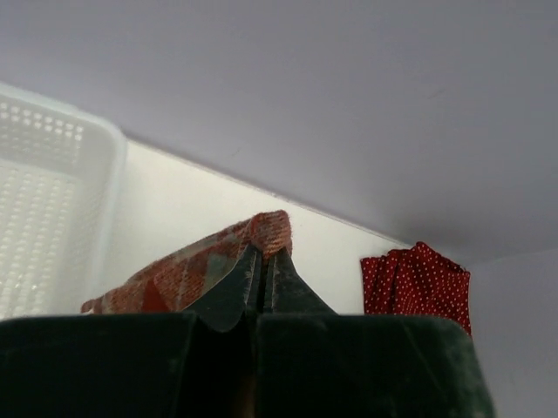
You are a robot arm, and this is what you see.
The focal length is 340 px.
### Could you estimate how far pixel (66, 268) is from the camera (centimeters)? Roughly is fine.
About 42 centimeters from the camera.

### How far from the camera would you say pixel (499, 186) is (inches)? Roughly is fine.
Estimated at 20 inches.

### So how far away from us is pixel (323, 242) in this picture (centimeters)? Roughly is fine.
65 centimeters or so.

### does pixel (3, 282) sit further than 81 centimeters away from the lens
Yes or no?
no

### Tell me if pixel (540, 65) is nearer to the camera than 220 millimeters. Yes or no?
no

